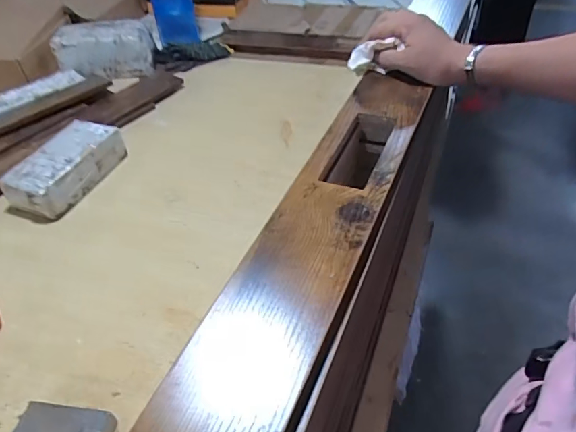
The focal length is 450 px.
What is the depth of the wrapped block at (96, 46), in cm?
108.5
